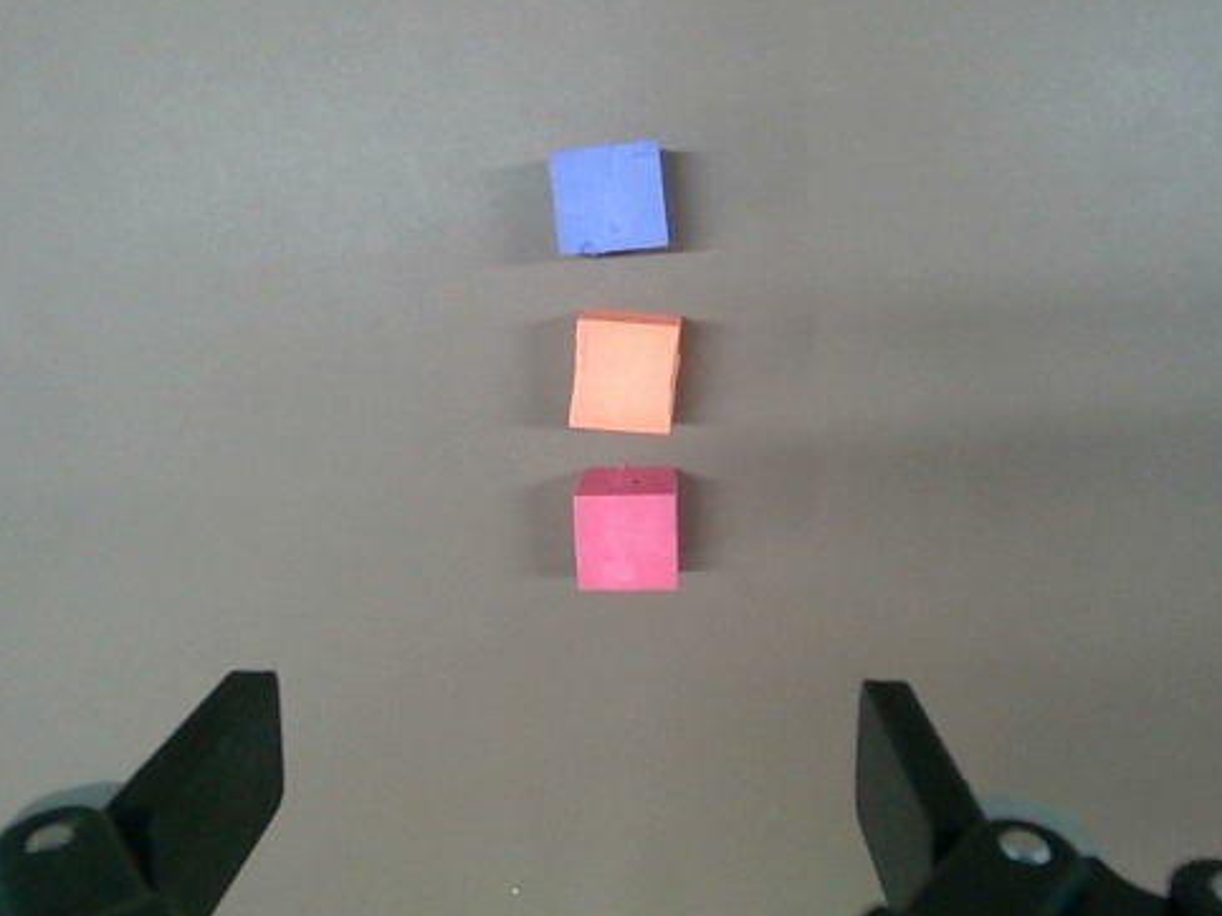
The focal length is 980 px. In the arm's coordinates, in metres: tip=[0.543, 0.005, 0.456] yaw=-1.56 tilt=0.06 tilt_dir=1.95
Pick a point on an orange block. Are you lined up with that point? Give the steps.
Orange block: at (628, 352)
Spot straight below the gripper: (652, 397)
Gap right in the image ≈ -0.014 m
Gap up in the image ≈ 0.026 m
Image right, in the arm's axes = (cos(yaw), sin(yaw)) = (cos(-1.56), sin(-1.56)) = (0.011, -1.000)
Image up, in the arm's axes = (-sin(yaw), cos(yaw)) = (1.000, 0.011)
Move = gap right × image right + gap up × image up = -0.014 × (0.011, -1.000) + 0.026 × (1.000, 0.011) = (0.026, 0.014) m
Goal = tip + move = (0.543, 0.005) + (0.026, 0.014) = (0.569, 0.019) m
Length of the move = √(0.026² + 0.014²) = 0.030 m
Lined up (within 0.02 m)? 0.030 ≥ 0.02, so no
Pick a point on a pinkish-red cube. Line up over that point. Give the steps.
Pinkish-red cube: at (628, 550)
Spot straight below the gripper: (652, 397)
Gap right in the image ≈ -0.016 m
Gap up in the image ≈ -0.091 m
Image right, in the arm's axes = (cos(yaw), sin(yaw)) = (cos(-1.56), sin(-1.56)) = (0.011, -1.000)
Image up, in the arm's axes = (-sin(yaw), cos(yaw)) = (1.000, 0.011)
Move = gap right × image right + gap up × image up = -0.016 × (0.011, -1.000) + (-0.091) × (1.000, 0.011) = (-0.091, 0.015) m
Goal = tip + move = (0.543, 0.005) + (-0.091, 0.015) = (0.452, 0.020) m
Length of the move = √((-0.091)² + 0.015²) = 0.092 m
Already lined up (within 0.02 m)? 0.092 ≥ 0.02, so no
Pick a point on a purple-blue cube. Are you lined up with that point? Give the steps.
Purple-blue cube: at (605, 188)
Spot straight below the gripper: (652, 397)
Gap right in the image ≈ -0.025 m
Gap up in the image ≈ 0.118 m
Image right, in the arm's axes = (cos(yaw), sin(yaw)) = (cos(-1.56), sin(-1.56)) = (0.011, -1.000)
Image up, in the arm's axes = (-sin(yaw), cos(yaw)) = (1.000, 0.011)
Move = gap right × image right + gap up × image up = -0.025 × (0.011, -1.000) + 0.118 × (1.000, 0.011) = (0.118, 0.026) m
Goal = tip + move = (0.543, 0.005) + (0.118, 0.026) = (0.661, 0.031) m
Length of the move = √(0.118² + 0.026²) = 0.121 m
Lined up (within 0.02 m)? 0.121 ≥ 0.02, so no
